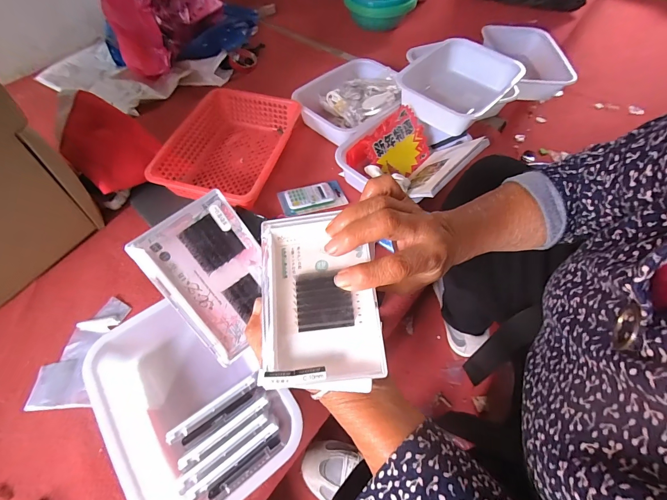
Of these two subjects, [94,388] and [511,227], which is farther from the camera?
[94,388]

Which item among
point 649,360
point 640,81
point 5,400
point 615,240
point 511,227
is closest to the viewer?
point 649,360

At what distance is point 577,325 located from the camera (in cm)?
24.1

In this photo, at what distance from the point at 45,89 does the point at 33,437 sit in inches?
36.21

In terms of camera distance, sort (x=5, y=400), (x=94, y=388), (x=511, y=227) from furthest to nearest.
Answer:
(x=5, y=400)
(x=94, y=388)
(x=511, y=227)

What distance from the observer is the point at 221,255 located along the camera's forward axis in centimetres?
26.5

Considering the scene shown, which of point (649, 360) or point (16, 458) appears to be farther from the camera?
point (16, 458)

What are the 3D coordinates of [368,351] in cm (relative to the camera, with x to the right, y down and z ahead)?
(2.4, 6.9, 22.2)

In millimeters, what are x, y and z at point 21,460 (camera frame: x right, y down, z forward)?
(-442, 298, 460)

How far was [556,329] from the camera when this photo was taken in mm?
268

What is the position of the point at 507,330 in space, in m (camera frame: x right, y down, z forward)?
(0.194, 0.090, 0.362)

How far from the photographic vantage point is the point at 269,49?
1.04m

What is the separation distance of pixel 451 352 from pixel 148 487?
0.59 meters

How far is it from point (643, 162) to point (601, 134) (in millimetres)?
1260

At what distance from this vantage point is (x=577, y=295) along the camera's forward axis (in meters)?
0.26

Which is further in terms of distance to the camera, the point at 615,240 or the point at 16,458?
the point at 16,458

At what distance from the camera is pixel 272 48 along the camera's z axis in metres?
1.03

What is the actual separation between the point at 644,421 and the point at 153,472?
0.52 m

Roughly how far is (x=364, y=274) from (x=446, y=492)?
15.0 centimetres

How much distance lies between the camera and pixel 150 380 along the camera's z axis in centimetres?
51.4

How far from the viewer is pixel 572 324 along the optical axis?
0.810 feet

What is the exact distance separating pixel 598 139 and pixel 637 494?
4.779 feet

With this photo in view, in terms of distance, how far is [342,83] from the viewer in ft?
2.84
